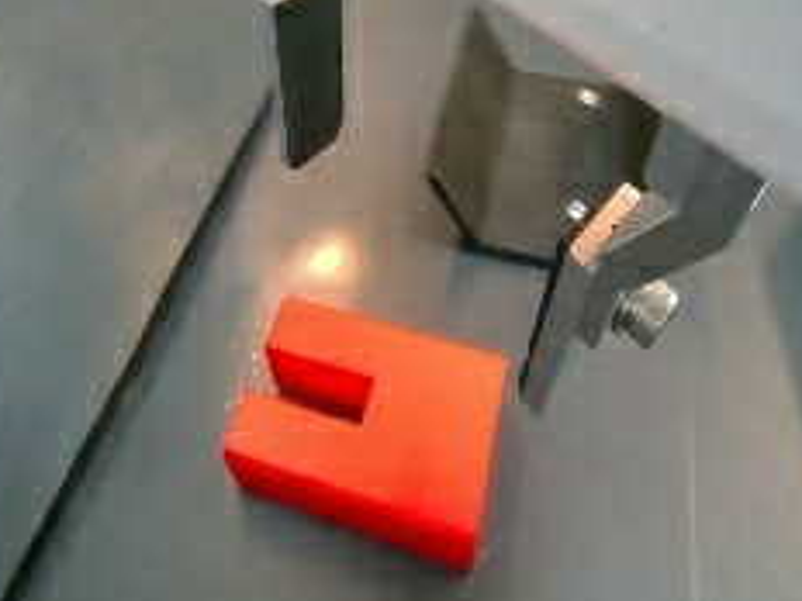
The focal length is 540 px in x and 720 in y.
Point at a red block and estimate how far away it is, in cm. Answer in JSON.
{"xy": [406, 454], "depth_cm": 20.4}
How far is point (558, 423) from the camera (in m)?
0.233
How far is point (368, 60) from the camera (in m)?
0.370
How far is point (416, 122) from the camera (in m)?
0.335
